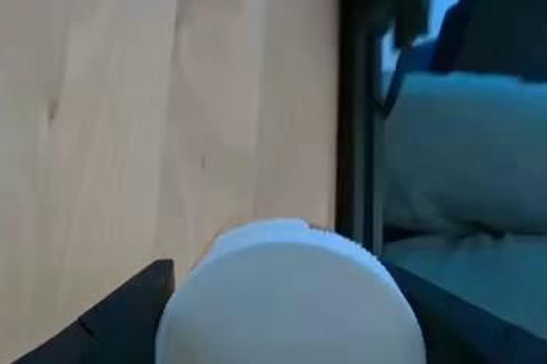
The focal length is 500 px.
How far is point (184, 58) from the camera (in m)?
0.238
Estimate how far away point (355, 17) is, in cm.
28.4
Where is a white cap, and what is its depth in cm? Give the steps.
Location: (291, 346)
Opposite edges: (156, 347), (422, 347)
Apparent span = 422 - 156 = 266 px
True span ≈ 4.4 cm
Depth = focal length · true span / apparent span = 500 · 4.4 / 266 = 8.3 cm
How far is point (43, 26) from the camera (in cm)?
21.3
